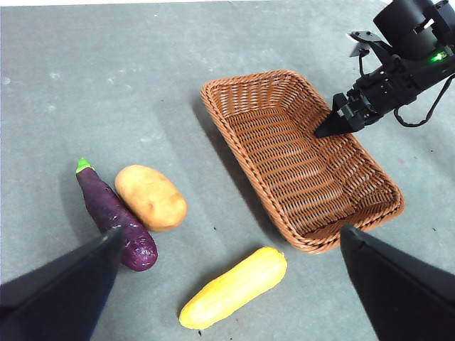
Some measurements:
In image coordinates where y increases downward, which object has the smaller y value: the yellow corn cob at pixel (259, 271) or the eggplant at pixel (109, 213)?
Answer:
the eggplant
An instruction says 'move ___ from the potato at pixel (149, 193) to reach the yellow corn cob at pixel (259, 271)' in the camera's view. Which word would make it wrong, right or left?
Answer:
left
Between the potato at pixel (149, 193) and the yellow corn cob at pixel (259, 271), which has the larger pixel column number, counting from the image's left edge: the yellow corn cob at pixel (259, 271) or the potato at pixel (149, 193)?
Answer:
the yellow corn cob
